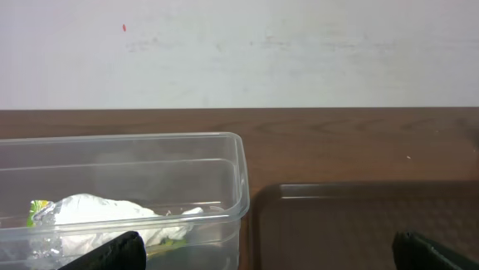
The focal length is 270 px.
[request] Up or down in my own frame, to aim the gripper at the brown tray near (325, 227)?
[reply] down
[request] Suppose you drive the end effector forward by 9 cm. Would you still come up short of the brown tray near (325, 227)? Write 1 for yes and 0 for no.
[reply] 1
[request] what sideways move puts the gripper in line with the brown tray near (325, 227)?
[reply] right by 2.7 in
